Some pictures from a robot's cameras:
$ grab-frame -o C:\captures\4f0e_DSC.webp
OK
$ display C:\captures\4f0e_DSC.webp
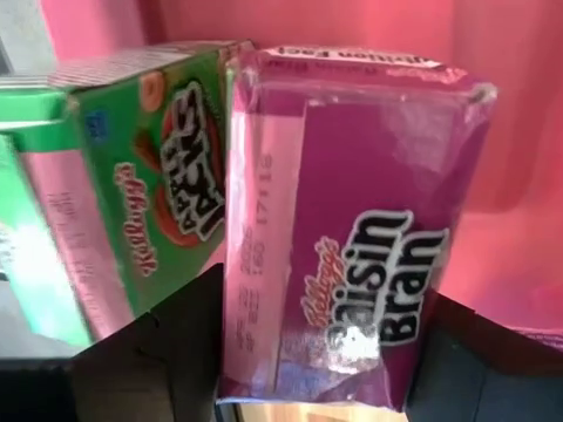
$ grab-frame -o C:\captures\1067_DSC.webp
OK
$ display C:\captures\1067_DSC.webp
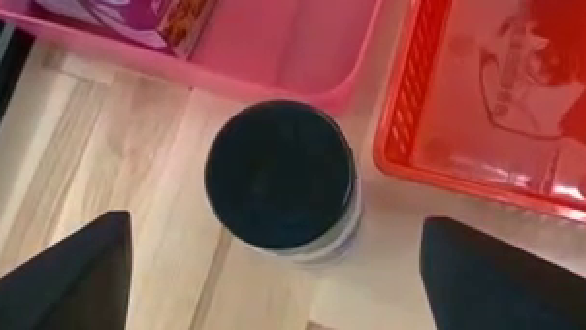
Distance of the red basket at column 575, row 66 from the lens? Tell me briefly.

Looks like 290 millimeters.

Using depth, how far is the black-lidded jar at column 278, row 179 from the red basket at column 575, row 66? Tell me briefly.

About 173 millimeters.

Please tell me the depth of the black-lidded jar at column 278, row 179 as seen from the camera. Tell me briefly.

Maybe 183 millimeters.

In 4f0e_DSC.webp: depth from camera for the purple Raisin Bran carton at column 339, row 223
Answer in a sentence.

I'd estimate 68 millimeters.

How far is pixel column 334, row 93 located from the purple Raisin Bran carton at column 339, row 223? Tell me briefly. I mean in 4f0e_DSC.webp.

Best guess: 22 millimeters.

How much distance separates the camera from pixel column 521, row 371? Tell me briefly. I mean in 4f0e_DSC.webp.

Roughly 55 millimeters from the viewpoint.

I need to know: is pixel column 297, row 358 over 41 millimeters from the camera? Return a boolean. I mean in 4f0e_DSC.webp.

True

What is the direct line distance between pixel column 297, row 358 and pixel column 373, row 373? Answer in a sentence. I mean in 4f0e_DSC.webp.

That's roughly 16 millimeters.

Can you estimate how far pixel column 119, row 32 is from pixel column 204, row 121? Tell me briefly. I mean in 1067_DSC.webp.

Approximately 59 millimeters.

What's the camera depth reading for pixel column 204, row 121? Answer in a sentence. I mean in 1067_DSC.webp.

The camera is 306 millimeters from pixel column 204, row 121.

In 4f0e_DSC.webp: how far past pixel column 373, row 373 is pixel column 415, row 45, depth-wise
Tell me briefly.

82 millimeters behind.

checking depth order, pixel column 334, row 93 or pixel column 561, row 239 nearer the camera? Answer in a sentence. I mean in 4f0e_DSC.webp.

Pixel column 334, row 93 is in front.

